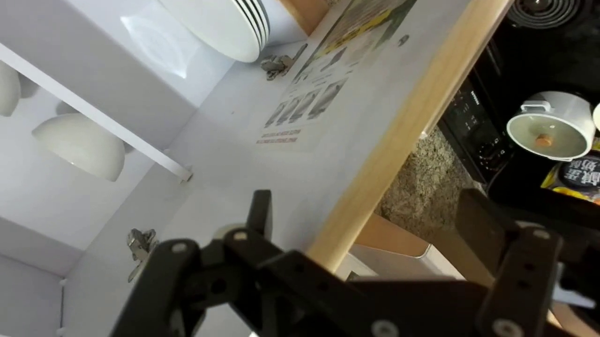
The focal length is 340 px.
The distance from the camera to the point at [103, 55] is 62.3 centimetres.
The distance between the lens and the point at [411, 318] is 8.3 centimetres.
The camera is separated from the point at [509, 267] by 9.3 centimetres.
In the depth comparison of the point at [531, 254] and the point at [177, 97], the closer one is the point at [531, 254].
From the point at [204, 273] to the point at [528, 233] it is 11.0 centimetres.
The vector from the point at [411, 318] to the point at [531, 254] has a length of 4.5 centimetres.
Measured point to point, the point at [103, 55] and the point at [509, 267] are 71.2 centimetres apart.
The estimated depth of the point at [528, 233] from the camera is 11.9 centimetres.
